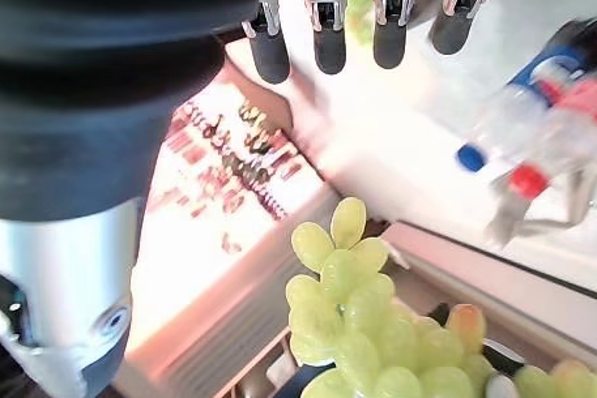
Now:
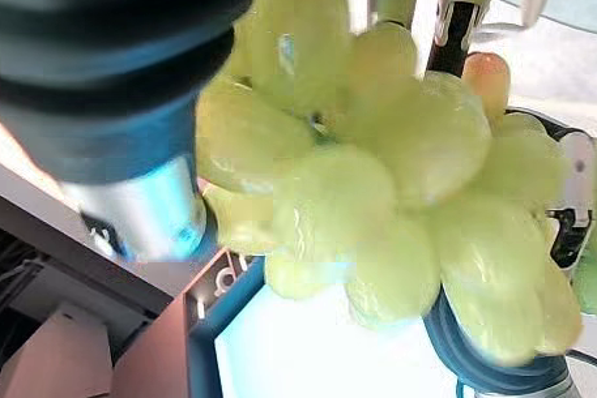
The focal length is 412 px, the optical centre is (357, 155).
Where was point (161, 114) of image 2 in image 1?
on the gripper
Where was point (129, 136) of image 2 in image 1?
on the gripper
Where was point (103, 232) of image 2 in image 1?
on the gripper
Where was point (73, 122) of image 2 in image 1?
on the gripper
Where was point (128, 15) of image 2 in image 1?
on the gripper
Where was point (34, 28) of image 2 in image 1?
on the gripper
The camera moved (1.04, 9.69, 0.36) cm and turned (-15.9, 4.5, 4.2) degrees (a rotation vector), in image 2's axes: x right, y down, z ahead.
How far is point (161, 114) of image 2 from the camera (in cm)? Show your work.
Same point in image 1: it moves with the camera, so can't triangulate
Depth: about 5.8 cm
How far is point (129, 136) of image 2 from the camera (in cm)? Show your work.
Same point in image 1: it moves with the camera, so can't triangulate
Depth: about 5.7 cm
